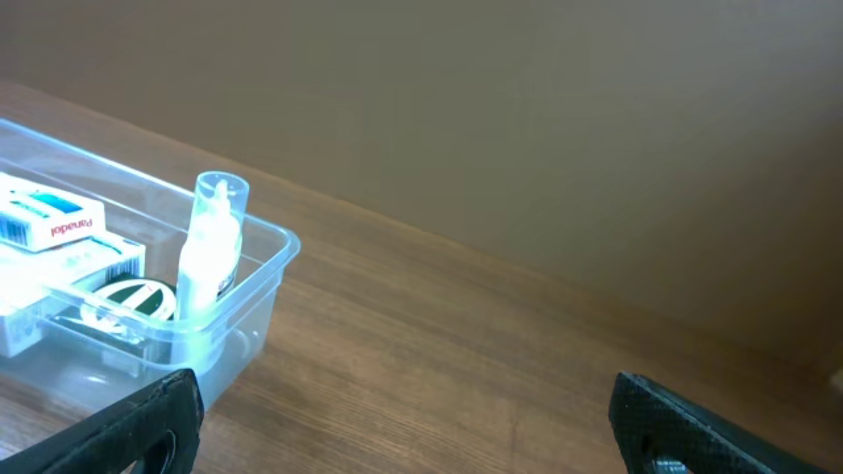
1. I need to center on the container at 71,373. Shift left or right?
Left.
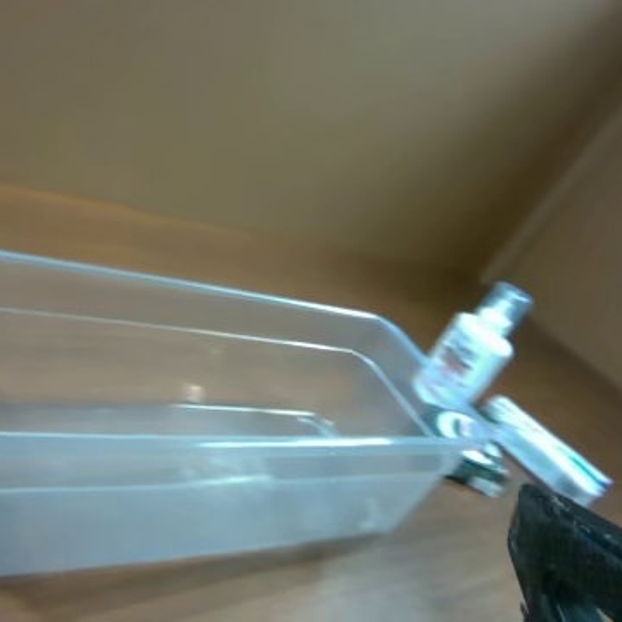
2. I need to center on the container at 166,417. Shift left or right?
Left.
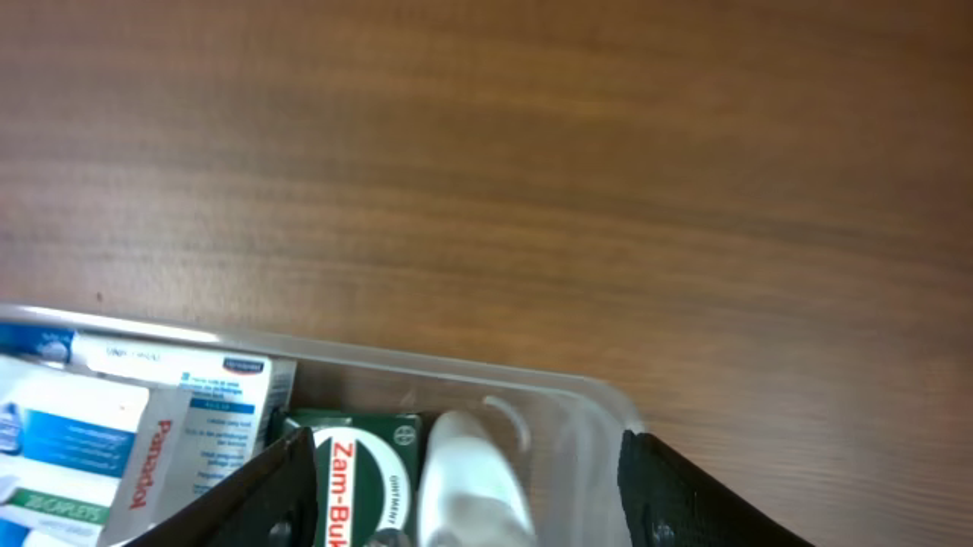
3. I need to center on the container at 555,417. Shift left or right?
Right.
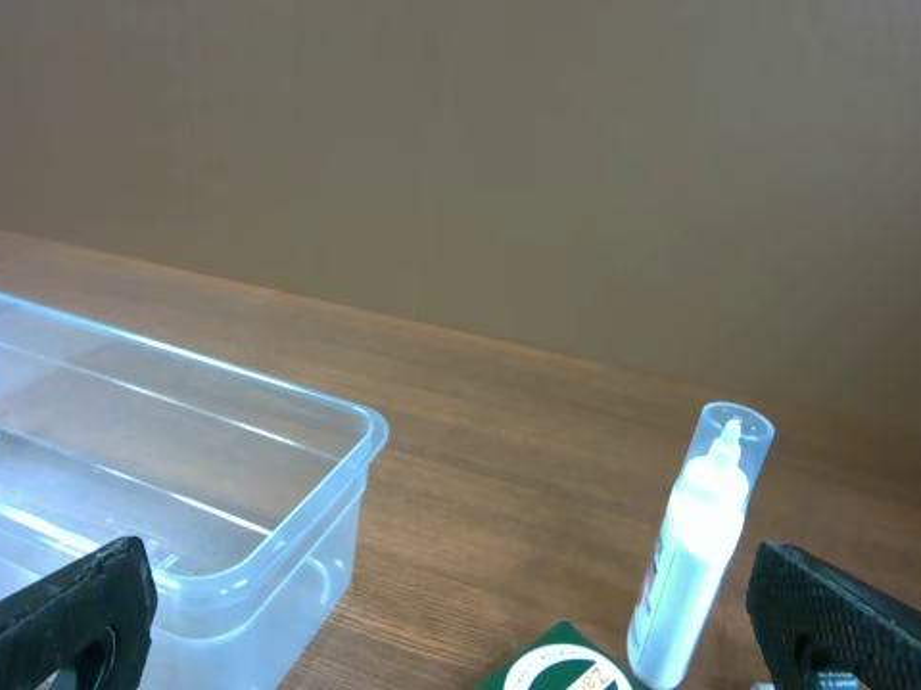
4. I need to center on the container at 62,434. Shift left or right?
Left.
